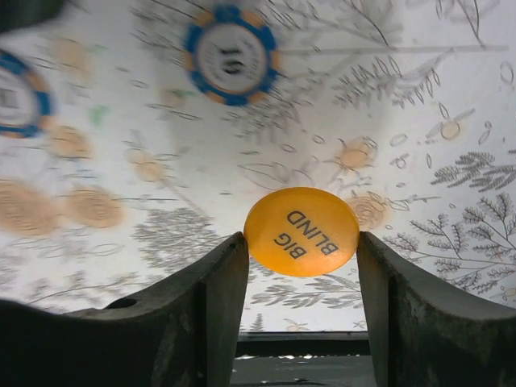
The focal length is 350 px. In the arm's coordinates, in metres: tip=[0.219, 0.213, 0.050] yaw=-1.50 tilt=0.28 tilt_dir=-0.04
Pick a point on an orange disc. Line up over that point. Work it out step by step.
Orange disc: at (300, 225)
Spot straight below the gripper: (302, 240)
Gap right in the picture ≈ 0.000 m
Gap up in the picture ≈ 0.010 m
Picture right, in the arm's axes = (cos(yaw), sin(yaw)) = (cos(-1.50), sin(-1.50)) = (0.071, -0.997)
Picture up, in the arm's axes = (-sin(yaw), cos(yaw)) = (0.997, 0.071)
Move = gap right · picture right + gap up · picture up = 0.000 · (0.071, -0.997) + 0.010 · (0.997, 0.071) = (0.010, 0.001) m
Goal = tip + move = (0.219, 0.213) + (0.010, 0.001) = (0.229, 0.214) m
Distance to move = √(0.010² + 0.001²) = 0.010 m
Lined up before moving (within 0.02 m)? 0.010 < 0.02, so yes
